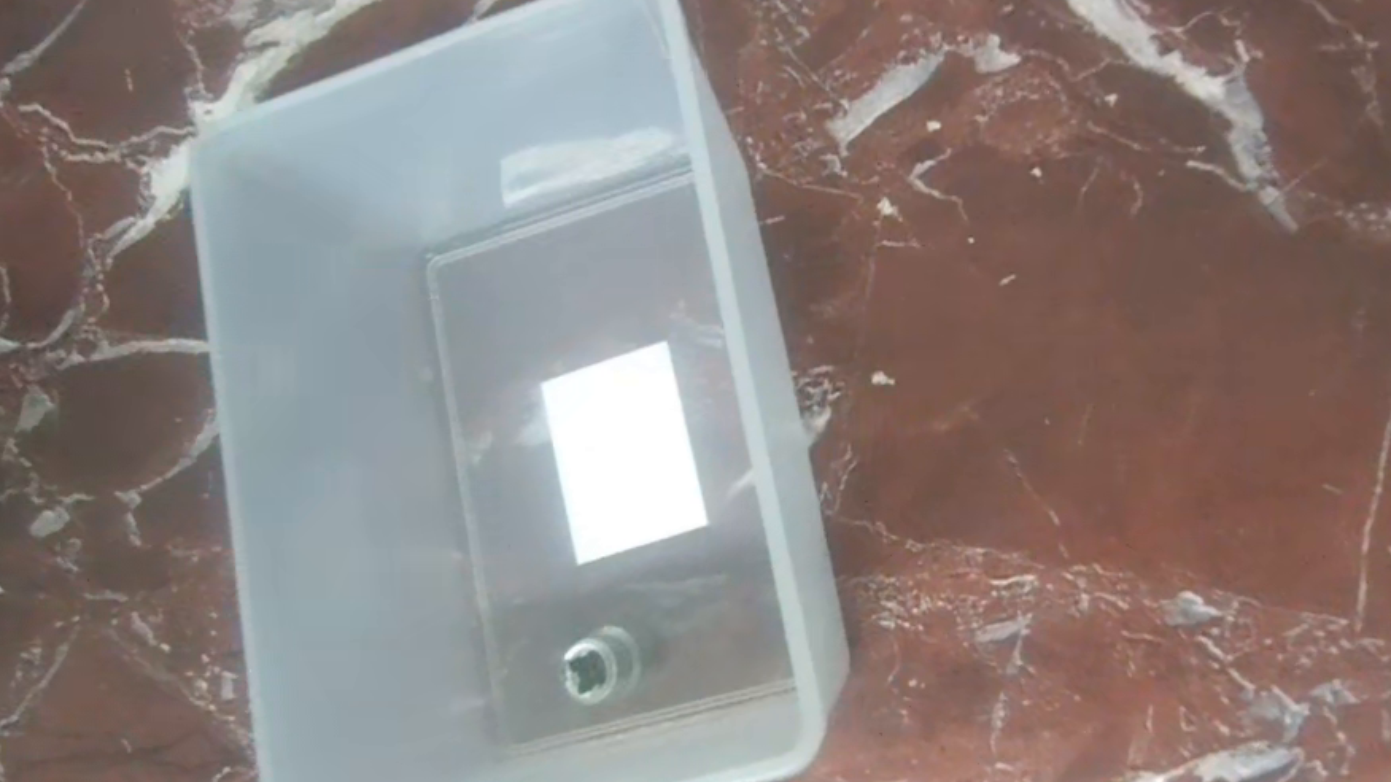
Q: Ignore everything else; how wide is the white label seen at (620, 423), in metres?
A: Approx. 0.035 metres.
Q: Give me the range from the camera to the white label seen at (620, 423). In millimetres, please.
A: Approx. 274 millimetres.
